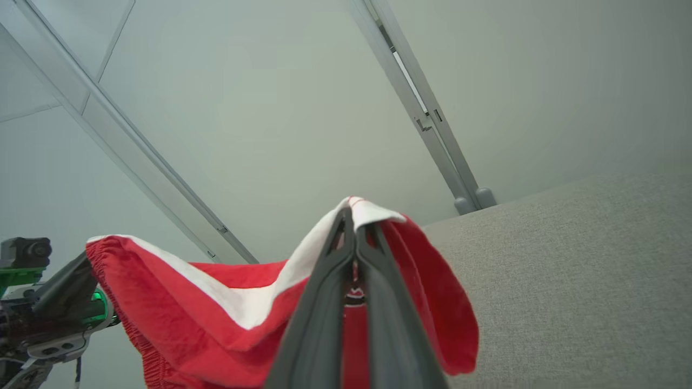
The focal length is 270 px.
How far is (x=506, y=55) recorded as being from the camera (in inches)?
20.05

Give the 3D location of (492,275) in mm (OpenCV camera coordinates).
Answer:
(179, 100, 321)

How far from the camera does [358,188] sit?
814 millimetres

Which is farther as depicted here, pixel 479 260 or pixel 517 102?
pixel 517 102

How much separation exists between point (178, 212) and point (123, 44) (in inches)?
25.21

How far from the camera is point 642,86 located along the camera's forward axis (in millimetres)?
442

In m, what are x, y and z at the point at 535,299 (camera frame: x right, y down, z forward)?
(0.195, 0.109, 0.269)

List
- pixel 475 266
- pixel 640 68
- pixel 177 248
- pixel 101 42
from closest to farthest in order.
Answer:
1. pixel 475 266
2. pixel 640 68
3. pixel 101 42
4. pixel 177 248

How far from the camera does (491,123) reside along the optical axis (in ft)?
1.92

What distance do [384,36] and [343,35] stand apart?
96mm

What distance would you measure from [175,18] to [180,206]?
2.310 ft

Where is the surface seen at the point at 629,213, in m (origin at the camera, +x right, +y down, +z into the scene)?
(0.321, 0.023, 0.288)

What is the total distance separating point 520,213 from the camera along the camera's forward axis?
1.265ft

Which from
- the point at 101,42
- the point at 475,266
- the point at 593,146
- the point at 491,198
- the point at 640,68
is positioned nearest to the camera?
the point at 475,266

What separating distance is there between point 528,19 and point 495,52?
0.233 ft

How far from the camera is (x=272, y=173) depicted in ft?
2.92

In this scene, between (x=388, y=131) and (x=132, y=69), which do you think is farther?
(x=132, y=69)

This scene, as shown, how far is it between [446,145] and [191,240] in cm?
107.3

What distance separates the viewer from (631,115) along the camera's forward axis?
1.548 ft

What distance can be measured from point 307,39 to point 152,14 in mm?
490

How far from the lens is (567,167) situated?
0.57m

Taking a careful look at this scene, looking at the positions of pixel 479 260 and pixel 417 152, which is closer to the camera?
pixel 479 260

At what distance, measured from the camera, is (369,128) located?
0.71 meters
